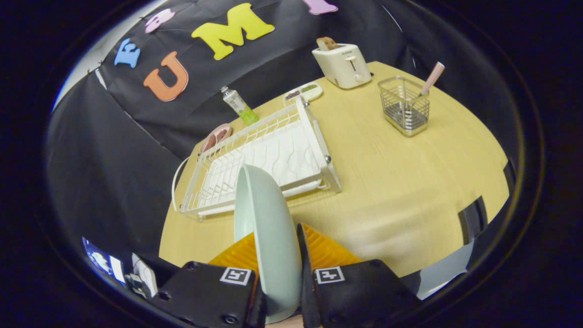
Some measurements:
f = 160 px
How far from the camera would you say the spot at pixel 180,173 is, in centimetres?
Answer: 83.9 cm.
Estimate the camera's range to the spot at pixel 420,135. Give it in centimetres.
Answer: 23.5 cm.
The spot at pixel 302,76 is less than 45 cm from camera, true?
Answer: No.
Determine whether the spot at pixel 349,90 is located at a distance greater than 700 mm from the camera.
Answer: No.
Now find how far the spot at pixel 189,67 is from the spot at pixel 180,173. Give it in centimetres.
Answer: 73.2 cm.
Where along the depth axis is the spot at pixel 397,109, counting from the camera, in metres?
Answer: 0.266 m.
